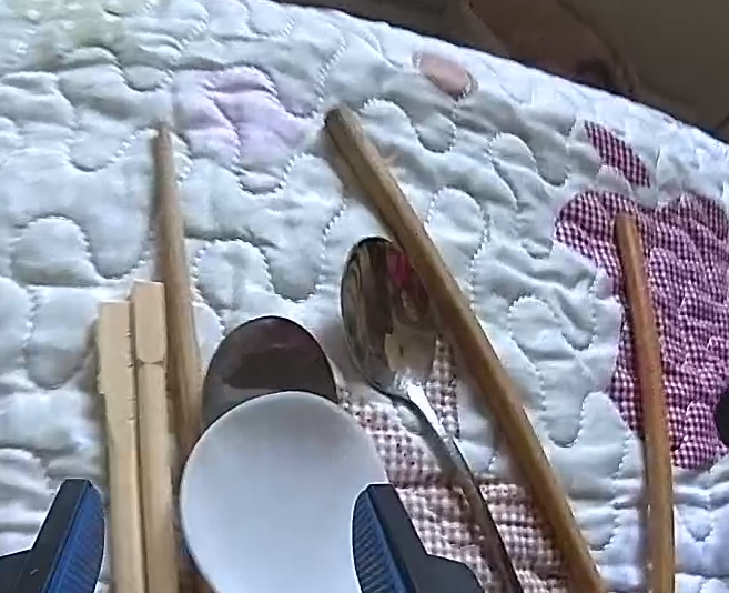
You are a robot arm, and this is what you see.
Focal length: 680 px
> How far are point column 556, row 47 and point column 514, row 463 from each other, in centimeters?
81.0 centimeters.
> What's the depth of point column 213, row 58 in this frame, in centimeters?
20.7 centimeters.
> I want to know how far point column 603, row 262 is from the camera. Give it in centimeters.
24.2 centimeters.
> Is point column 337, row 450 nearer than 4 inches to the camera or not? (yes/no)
No.
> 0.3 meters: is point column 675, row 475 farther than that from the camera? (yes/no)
No.
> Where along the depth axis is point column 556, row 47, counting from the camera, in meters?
0.867 meters.
